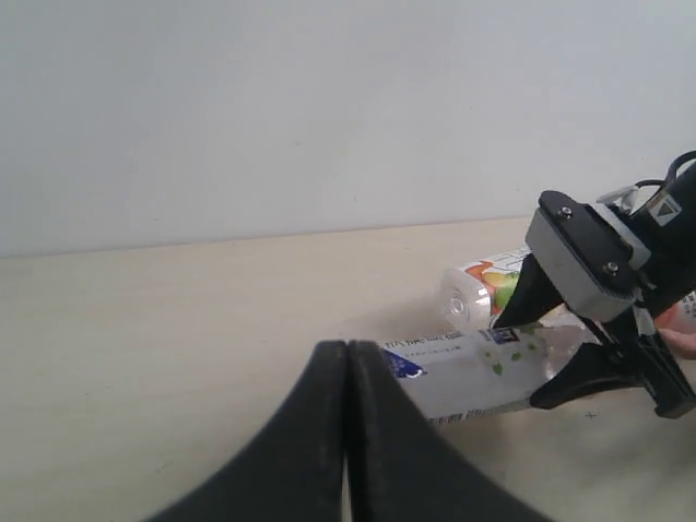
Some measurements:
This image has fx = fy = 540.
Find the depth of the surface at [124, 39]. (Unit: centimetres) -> It's roughly 55.3cm from the lens.
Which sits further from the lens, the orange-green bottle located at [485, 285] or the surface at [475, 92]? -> It's the surface at [475, 92].
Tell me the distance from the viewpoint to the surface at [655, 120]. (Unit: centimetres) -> It's 82.1cm away.
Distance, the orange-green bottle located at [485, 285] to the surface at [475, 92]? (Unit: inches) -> Around 12.9in, point to point.
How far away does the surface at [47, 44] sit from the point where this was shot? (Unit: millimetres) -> That's 541mm.
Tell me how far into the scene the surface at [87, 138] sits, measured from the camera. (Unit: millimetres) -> 592mm.
